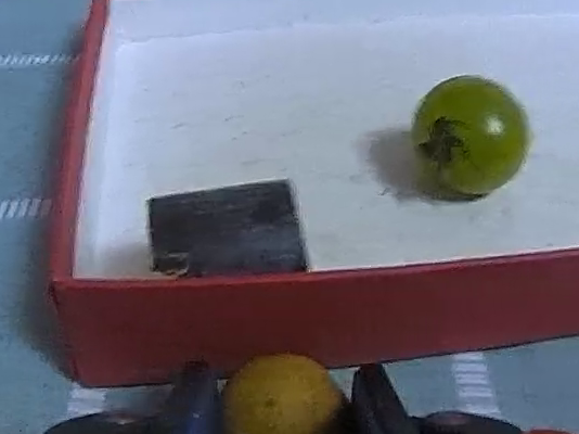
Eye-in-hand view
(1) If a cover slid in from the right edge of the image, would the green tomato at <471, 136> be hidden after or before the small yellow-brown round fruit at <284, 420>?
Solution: before
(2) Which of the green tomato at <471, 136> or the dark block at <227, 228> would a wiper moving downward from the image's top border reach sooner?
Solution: the green tomato
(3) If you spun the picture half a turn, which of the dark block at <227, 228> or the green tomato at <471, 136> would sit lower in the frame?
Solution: the green tomato
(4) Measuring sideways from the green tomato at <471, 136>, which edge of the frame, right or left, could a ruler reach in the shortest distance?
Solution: right
